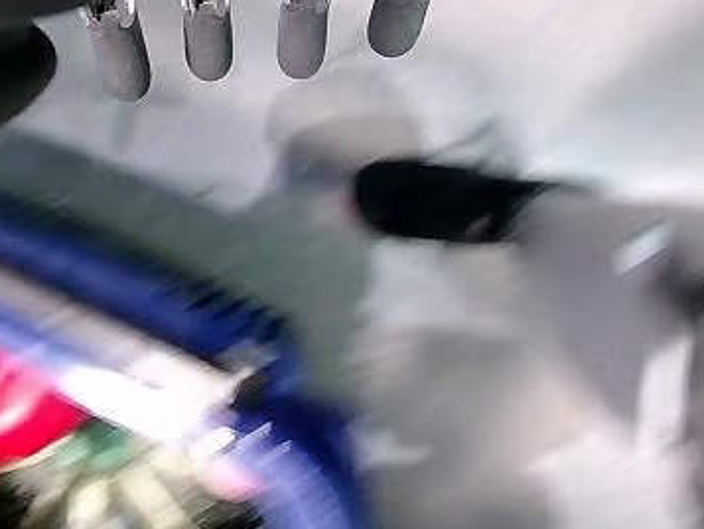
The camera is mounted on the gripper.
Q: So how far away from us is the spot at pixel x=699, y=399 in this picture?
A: About 19 centimetres
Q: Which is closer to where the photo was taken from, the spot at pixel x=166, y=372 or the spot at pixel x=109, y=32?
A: The spot at pixel x=109, y=32
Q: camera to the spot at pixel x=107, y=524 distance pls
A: About 38 centimetres
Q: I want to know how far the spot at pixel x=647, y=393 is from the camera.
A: About 23 centimetres
